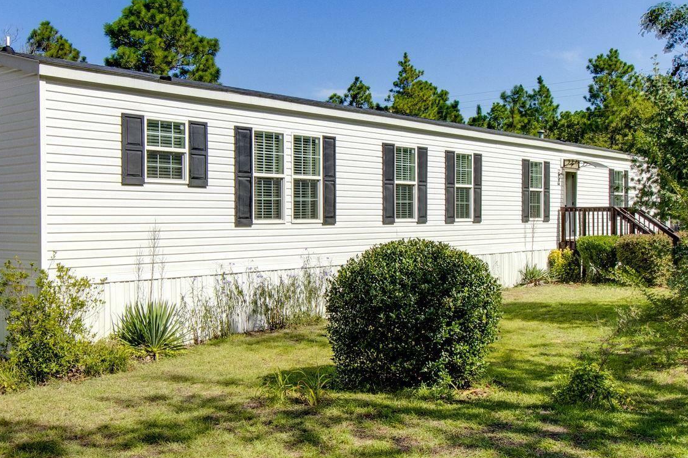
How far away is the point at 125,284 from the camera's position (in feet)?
29.9

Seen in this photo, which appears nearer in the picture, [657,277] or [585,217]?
[657,277]

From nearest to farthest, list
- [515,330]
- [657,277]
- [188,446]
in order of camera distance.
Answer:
[188,446]
[657,277]
[515,330]

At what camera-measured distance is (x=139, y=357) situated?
347 inches

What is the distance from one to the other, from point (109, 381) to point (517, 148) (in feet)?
40.9

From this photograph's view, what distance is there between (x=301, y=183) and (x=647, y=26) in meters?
12.5

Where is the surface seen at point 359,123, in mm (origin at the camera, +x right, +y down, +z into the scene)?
(275, -2072, 12703)

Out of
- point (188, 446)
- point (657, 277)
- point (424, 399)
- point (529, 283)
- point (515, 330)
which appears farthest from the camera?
point (529, 283)

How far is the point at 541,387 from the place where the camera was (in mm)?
7015

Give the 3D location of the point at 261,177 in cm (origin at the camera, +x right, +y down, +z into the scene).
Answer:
(-143, -89, 1103)

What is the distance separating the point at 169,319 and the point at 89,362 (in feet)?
5.82

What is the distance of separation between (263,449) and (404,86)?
25.6 metres

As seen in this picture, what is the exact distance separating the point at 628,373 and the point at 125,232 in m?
6.59

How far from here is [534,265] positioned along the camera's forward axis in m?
17.5

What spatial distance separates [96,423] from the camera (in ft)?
19.3

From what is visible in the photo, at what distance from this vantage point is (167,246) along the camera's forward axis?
379 inches

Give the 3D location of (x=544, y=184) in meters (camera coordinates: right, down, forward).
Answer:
(5.37, -1.25, 18.15)

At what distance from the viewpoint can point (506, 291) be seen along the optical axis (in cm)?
1564

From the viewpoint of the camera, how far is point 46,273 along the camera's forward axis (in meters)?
7.89

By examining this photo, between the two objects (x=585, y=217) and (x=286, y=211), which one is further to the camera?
(x=585, y=217)

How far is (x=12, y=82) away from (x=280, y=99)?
427 cm

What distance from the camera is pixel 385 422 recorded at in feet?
19.0
